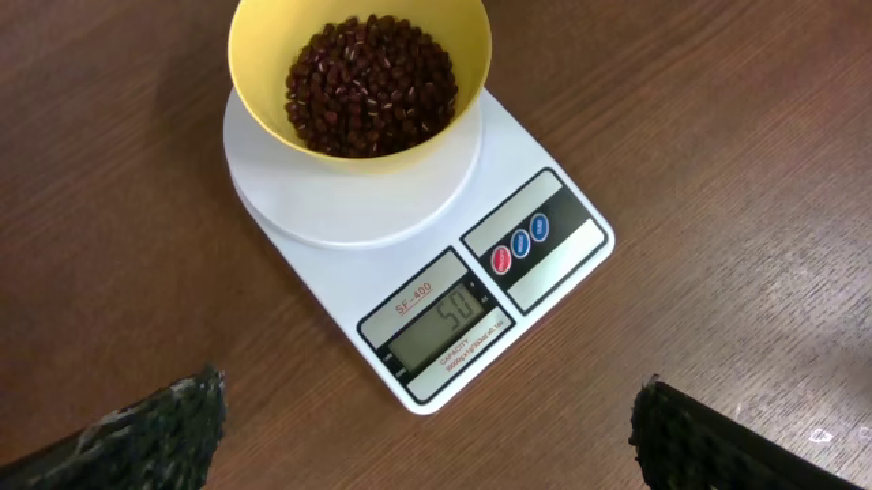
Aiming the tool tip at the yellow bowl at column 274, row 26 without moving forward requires 8.0 centimeters left and 7.4 centimeters up.
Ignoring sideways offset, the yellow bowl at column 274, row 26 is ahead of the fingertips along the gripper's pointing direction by 17.4 centimeters.
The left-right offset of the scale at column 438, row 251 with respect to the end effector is 0.1 centimeters right.
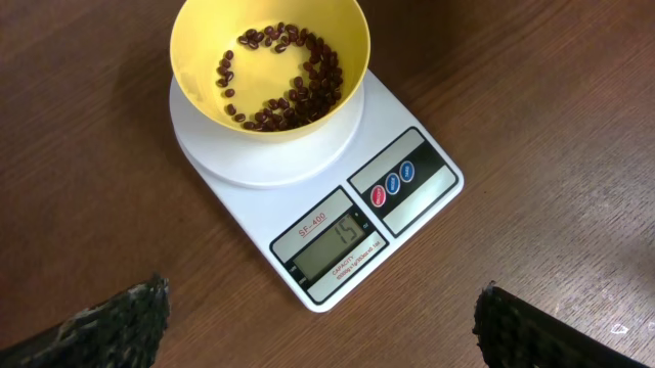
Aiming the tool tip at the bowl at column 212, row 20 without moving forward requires 7.7 centimeters left and 7.3 centimeters up.
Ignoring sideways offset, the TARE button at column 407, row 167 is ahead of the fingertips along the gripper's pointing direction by 15.9 centimeters.
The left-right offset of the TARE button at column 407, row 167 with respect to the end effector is 6.0 centimeters right.
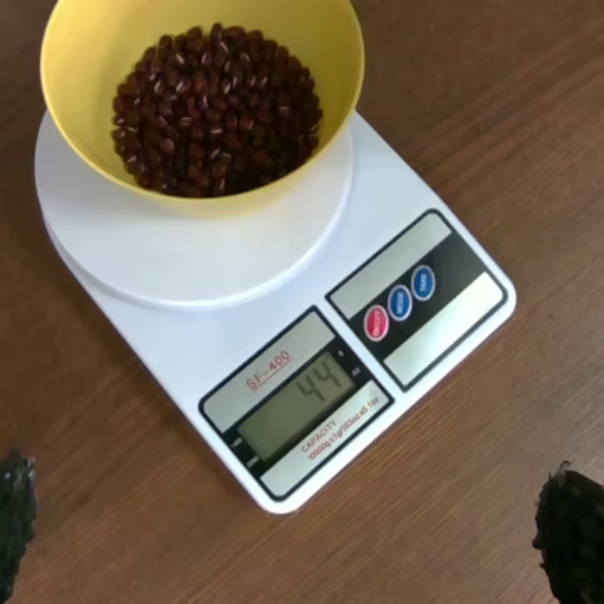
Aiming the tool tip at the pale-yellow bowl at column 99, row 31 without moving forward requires 7.9 centimeters left and 7.5 centimeters up.
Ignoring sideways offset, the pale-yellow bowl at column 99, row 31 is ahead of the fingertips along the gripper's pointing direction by 17.5 centimeters.
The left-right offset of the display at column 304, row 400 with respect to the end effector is 0.4 centimeters right.
